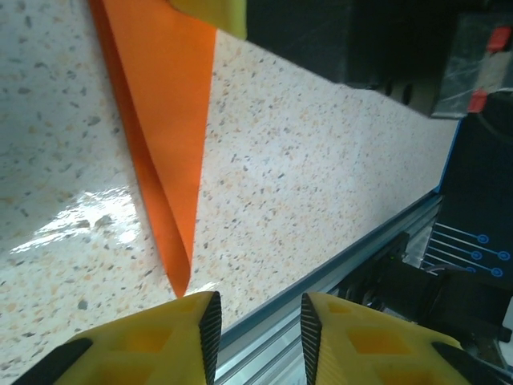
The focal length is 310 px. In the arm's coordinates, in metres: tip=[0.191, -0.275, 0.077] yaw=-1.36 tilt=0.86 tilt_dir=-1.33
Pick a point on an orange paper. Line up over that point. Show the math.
Orange paper: pixel (157, 48)
Where the gripper would land: (142, 227)
Gap right in the image ≈ 0.015 m
Gap up in the image ≈ 0.070 m
Image right, in the arm's axes = (cos(yaw), sin(yaw)) = (cos(-1.36), sin(-1.36)) = (0.209, -0.978)
Image up, in the arm's axes = (-sin(yaw), cos(yaw)) = (0.978, 0.209)
Move = gap right · image right + gap up · image up = 0.015 · (0.209, -0.978) + 0.070 · (0.978, 0.209) = (0.072, 0.000) m
Target = tip + move = (0.191, -0.275) + (0.072, 0.000) = (0.263, -0.275) m
Distance to move = √(0.072² + 0.000²) = 0.072 m
Lined up already (within 0.02 m)? 0.072 ≥ 0.02, so no
